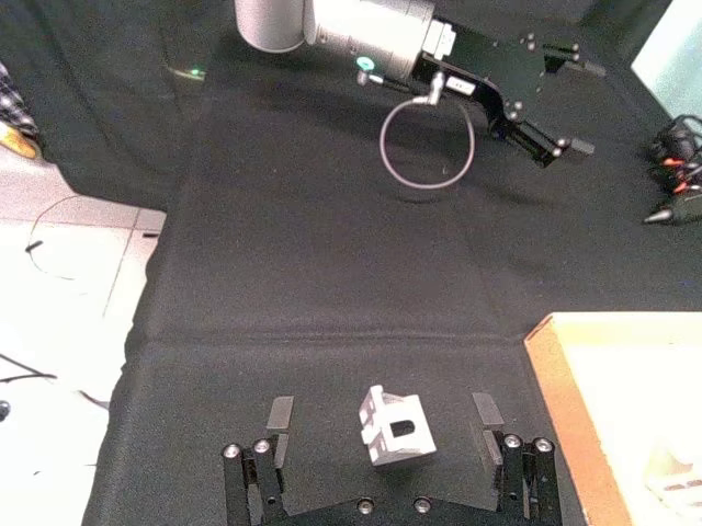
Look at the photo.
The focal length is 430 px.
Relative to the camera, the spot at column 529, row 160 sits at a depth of 45.7 centimetres.
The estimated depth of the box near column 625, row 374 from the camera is 31.9 centimetres.
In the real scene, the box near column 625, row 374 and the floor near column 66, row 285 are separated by 117.1 centimetres, point to point.
